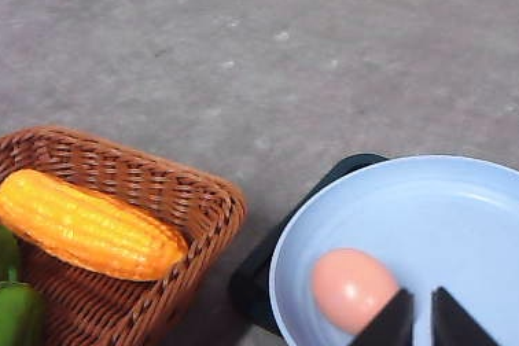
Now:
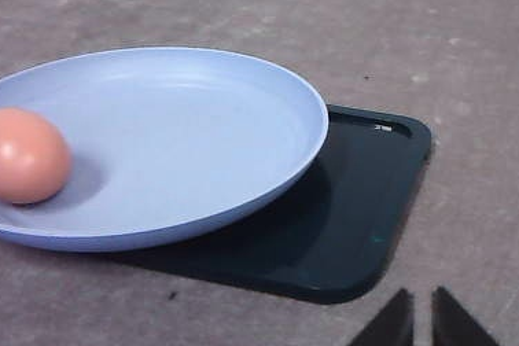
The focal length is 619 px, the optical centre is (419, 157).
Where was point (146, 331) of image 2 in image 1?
out of view
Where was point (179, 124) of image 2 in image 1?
[458, 243]
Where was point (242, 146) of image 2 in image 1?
[518, 279]
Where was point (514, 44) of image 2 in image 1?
out of view
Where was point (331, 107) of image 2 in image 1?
out of view
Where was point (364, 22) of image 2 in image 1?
out of view
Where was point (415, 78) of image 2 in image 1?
out of view
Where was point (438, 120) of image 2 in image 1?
out of view
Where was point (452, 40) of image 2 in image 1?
out of view
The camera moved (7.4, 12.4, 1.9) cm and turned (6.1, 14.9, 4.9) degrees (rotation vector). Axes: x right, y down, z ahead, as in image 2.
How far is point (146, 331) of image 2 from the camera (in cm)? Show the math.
In image 1: out of view, so can't triangulate
Estimated depth ≈ 26.1 cm
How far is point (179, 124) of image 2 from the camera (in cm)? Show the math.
In image 1: (458, 243)
Lens distortion: small
With the camera's turn undone = (458, 243) rotated by (-6.1, -14.9, -4.9) degrees = (305, 317)
Disparity in y = 317 - 124 = 193 px
Pixels from centre = 317 - 157 = 160 px
Depth = (focal length · move down - pixels from centre · move ahead) / disparity = (619 · 12.4 - 160 · 1.9) / 193 = (7675.6 - 304) / 193 = 7371.6 / 193 = 38.2 cm
